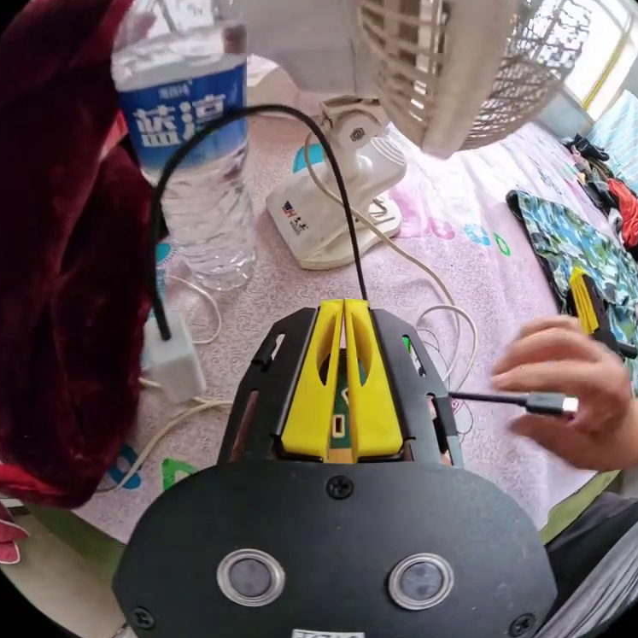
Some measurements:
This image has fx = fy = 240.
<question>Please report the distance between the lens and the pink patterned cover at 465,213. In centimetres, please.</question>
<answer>It's about 28.4 centimetres away.</answer>
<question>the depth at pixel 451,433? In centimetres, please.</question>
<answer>Maybe 6.3 centimetres.</answer>
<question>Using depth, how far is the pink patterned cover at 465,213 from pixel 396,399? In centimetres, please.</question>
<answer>33.2 centimetres or so.</answer>
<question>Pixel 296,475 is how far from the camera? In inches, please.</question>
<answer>That's 2.0 inches.</answer>
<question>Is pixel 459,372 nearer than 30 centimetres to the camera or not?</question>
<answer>yes</answer>
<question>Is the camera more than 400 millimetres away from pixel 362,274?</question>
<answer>no</answer>
